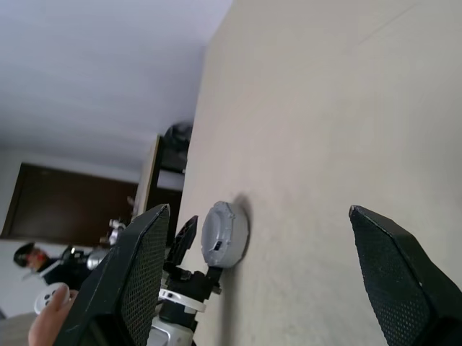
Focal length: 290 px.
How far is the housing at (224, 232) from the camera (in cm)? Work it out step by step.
Physical size ≈ 8.5 cm
Opposite edges: (220, 267), (229, 202)
Apparent size = √((229 - 220)² + (267 - 202)²) = 66 px
Depth = focal length · physical size / apparent size = 290 · 8.5 / 66 = 37.3 cm
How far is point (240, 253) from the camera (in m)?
0.370
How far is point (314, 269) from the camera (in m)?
0.242
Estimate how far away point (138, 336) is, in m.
0.071
